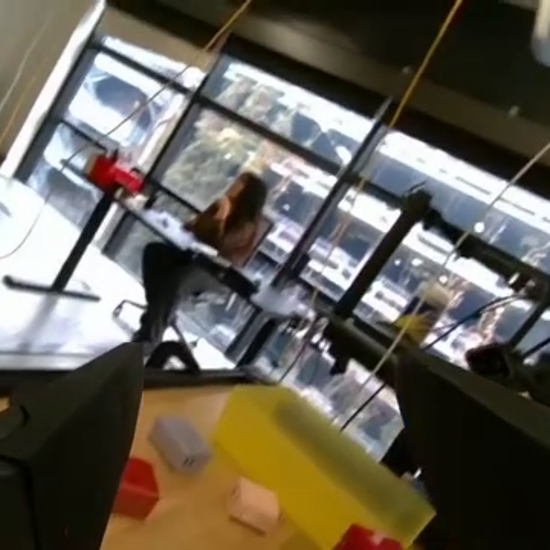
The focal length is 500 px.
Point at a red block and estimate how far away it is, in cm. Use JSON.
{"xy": [136, 497], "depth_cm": 39.8}
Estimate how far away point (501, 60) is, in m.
3.05
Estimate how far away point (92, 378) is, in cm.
8.5
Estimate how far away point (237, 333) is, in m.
3.69
